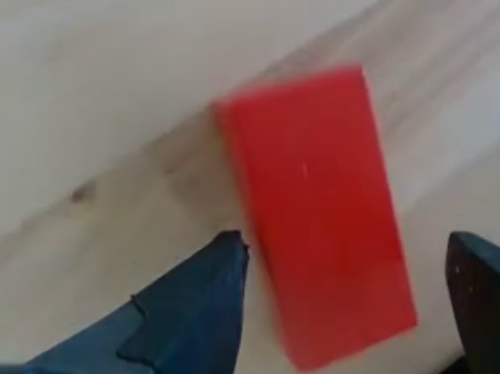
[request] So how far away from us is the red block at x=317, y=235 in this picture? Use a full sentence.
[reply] The depth of the red block at x=317, y=235 is 11 cm.
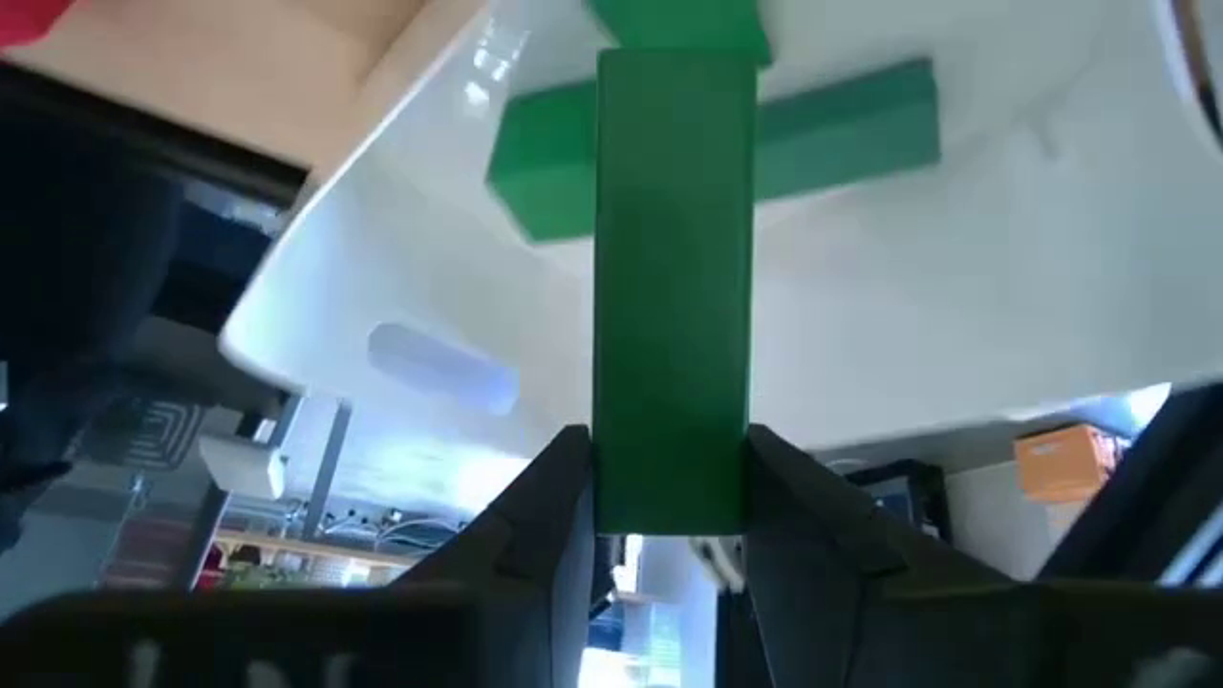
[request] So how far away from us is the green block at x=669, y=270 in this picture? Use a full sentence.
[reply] The depth of the green block at x=669, y=270 is 9 cm.
